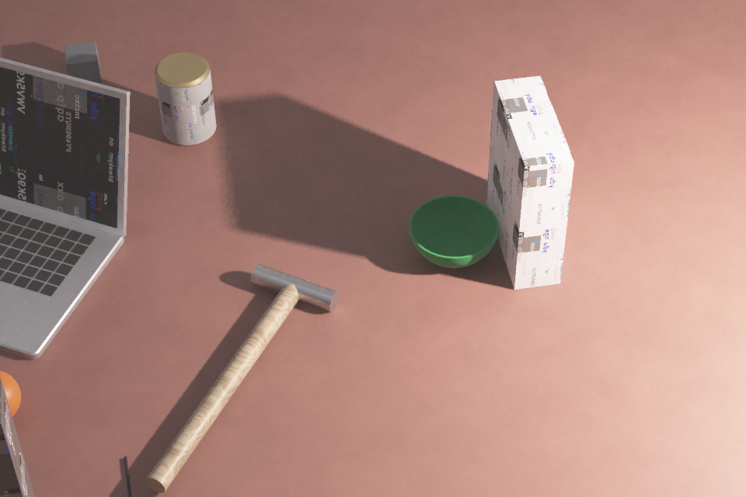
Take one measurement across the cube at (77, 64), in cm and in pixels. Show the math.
Actual span ~ 4.4 cm
Edges: (67, 66), (98, 62)
Span in the image = sqrt((98 - 67)**2 + (66 - 62)**2) = 31 px
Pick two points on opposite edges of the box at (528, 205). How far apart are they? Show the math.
Actual span ~ 26.0 cm
Edges: (523, 287), (536, 76)
Span in the image = sqrt((536 - 523)**2 + (287 - 76)**2) = 211 px
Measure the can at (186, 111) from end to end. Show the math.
Actual span ~ 12.7 cm
Edges: (180, 52), (190, 145)
Span in the image = sqrt((190 - 180)**2 + (145 - 52)**2) = 94 px
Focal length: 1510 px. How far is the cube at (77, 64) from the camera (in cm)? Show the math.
Distance from the camera = focal length * actual span / span in the image = 1510 * 4.4 / 31 = 214.3 cm
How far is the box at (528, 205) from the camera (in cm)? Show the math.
Distance from the camera = focal length * actual span / span in the image = 1510 * 26.0 / 211 = 186.1 cm
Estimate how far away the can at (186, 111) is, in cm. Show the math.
Distance from the camera = focal length * actual span / span in the image = 1510 * 12.7 / 94 = 204.0 cm
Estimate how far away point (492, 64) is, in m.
2.20
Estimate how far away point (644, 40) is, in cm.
223.2
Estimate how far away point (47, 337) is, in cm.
181.9
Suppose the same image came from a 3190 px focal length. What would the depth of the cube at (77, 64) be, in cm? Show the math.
Distance from the camera = focal length * actual span / span in the image = 3190 * 4.4 / 31 = 452.8 cm
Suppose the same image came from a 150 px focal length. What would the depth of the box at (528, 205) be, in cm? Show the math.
Distance from the camera = focal length * actual span / span in the image = 150 * 26.0 / 211 = 18.5 cm
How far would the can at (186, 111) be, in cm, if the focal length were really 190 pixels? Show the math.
Distance from the camera = focal length * actual span / span in the image = 190 * 12.7 / 94 = 25.7 cm
